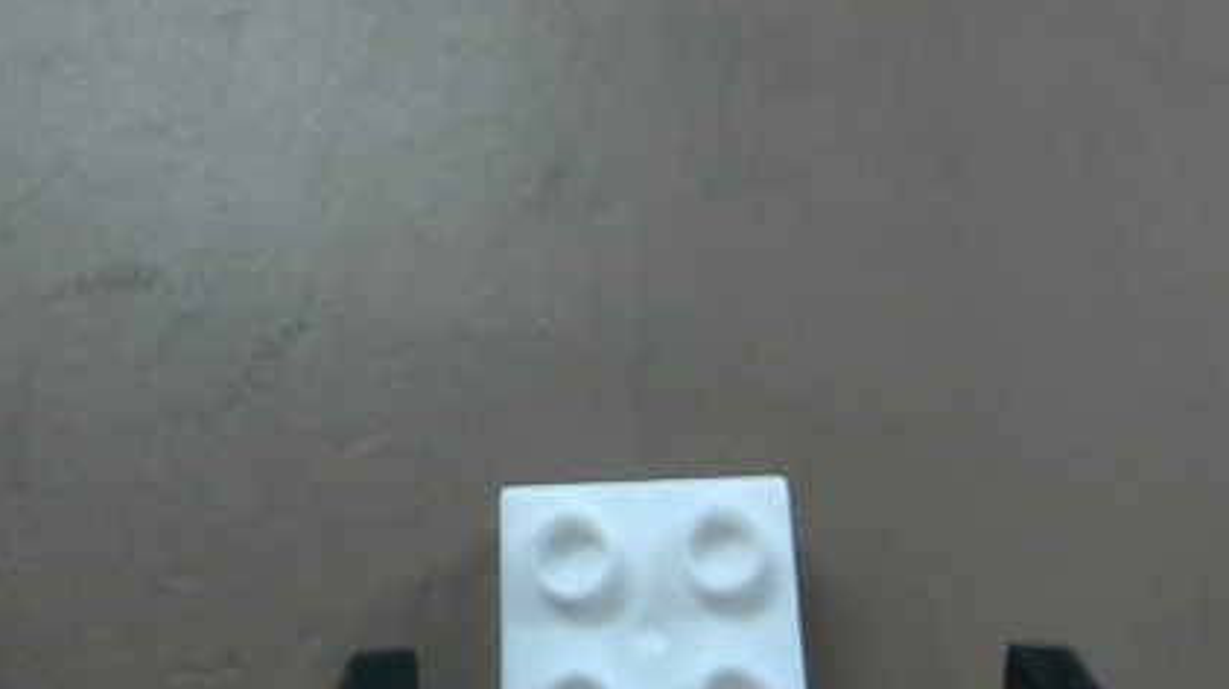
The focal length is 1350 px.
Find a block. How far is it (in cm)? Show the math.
Position in the image: (649, 591)
Edge pixels: (503, 645), (797, 632)
Apparent span = sqrt((797 - 503)^2 + (645 - 632)^2) = 294 px
Real span: about 3.1 cm
Distance = focal length * real span / apparent span = 1350 * 3.1 / 294 = 14.2 cm
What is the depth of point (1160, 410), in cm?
16.9
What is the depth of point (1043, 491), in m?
0.166
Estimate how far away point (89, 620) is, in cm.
16.2
